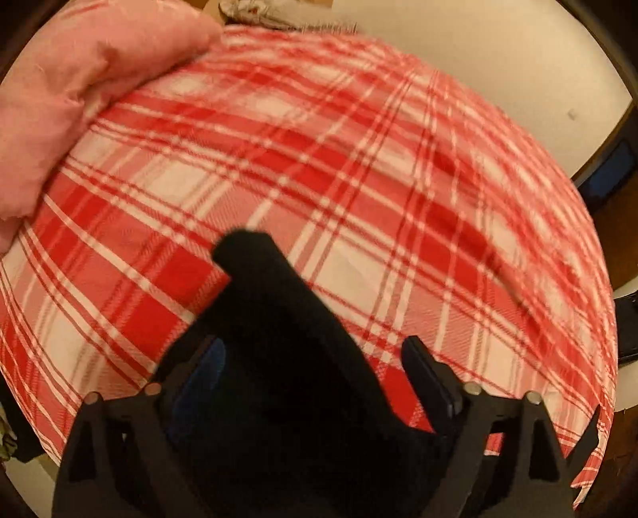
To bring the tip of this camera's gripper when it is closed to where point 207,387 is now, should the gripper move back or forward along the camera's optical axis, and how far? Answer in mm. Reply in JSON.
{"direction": "back", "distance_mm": 40}

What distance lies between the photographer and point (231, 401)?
12.4 cm

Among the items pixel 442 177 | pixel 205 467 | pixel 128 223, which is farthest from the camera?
pixel 442 177

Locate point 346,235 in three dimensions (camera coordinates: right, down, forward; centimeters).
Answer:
(2.7, -2.8, 18.5)

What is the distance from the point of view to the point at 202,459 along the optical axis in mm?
101

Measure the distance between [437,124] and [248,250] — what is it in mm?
386

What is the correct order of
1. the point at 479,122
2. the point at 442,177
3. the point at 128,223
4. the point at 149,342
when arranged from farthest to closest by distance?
the point at 479,122 > the point at 442,177 > the point at 128,223 > the point at 149,342

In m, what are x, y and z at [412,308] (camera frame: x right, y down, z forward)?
(0.076, 0.027, 0.171)

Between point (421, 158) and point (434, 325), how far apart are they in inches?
8.25

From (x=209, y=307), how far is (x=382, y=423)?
13.5 centimetres

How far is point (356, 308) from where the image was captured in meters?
0.163

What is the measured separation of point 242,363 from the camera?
0.443 ft

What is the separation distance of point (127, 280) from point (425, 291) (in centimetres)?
22.4

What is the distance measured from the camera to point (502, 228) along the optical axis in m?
0.243

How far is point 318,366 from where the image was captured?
142 millimetres

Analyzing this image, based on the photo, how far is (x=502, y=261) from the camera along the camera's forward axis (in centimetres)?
21.2

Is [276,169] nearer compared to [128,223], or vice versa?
[128,223]

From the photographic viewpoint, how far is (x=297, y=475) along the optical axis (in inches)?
4.24

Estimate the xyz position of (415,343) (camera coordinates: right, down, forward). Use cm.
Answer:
(4.8, 3.3, 10.2)

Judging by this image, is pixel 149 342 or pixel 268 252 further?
pixel 268 252

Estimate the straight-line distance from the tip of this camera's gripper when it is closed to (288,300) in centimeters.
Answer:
3.3

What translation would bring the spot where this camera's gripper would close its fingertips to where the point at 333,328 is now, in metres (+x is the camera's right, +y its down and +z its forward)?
(0.015, 0.002, 0.023)

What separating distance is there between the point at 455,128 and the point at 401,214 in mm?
318

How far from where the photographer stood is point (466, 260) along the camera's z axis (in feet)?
0.671

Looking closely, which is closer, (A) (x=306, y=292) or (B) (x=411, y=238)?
(A) (x=306, y=292)

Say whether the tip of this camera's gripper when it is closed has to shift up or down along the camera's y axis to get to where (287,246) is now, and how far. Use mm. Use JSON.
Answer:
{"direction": "up", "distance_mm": 53}

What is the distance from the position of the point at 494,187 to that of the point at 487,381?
29.1 centimetres
